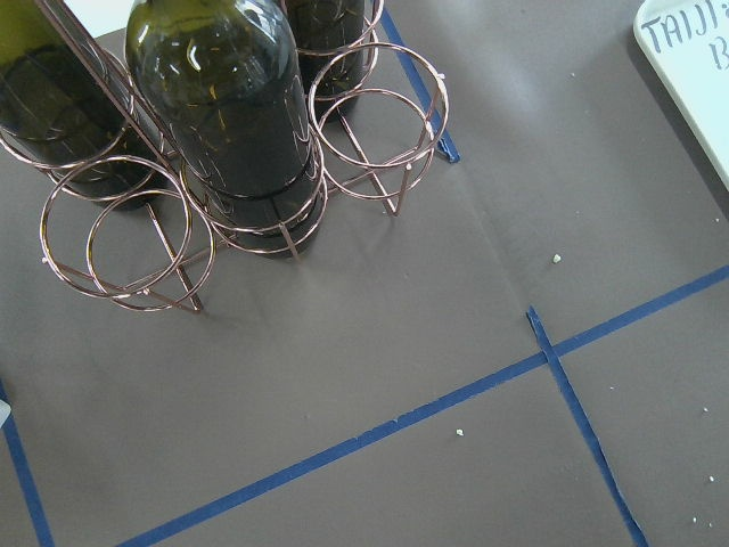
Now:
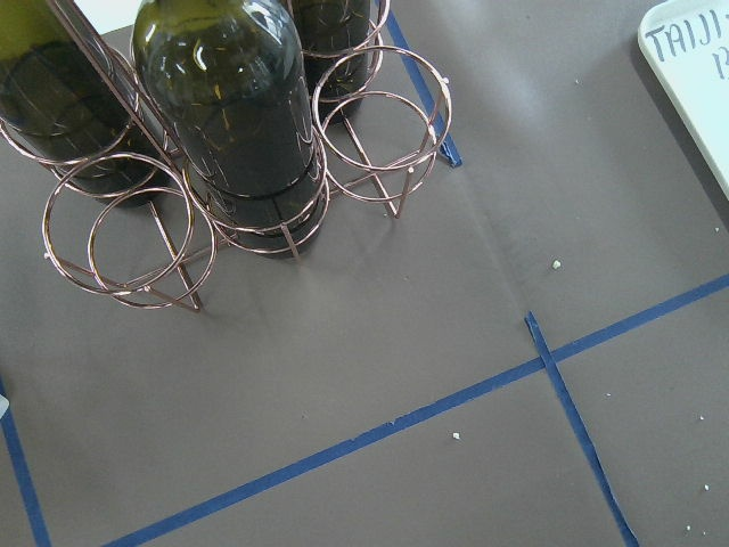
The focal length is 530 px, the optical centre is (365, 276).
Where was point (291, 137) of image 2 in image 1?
[287, 136]
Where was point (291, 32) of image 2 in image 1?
[284, 30]
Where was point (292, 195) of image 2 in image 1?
[289, 194]
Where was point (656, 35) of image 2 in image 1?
[652, 27]
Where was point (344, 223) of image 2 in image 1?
[343, 222]
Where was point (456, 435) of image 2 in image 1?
[459, 432]
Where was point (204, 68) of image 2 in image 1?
[198, 69]
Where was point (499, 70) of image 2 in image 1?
[495, 64]
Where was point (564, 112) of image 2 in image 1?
[561, 105]
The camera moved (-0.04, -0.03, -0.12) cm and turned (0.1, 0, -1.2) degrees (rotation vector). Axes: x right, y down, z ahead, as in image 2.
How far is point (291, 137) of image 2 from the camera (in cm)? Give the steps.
Match in image 1: (287, 136)
Lens distortion: small
Corrected for the turn = (287, 136) rotated by (-0.1, 0, 1.2) degrees = (290, 135)
Shift in y = 135 - 137 = -2 px, too small to triangulate
Depth: about 27.8 cm
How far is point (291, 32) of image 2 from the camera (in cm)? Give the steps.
Match in image 1: (284, 30)
Lens distortion: small
Corrected for the turn = (284, 30) rotated by (-0.1, 0, 1.2) degrees = (289, 29)
Shift in y = 29 - 32 = -3 px, too small to triangulate
Depth: about 23.1 cm
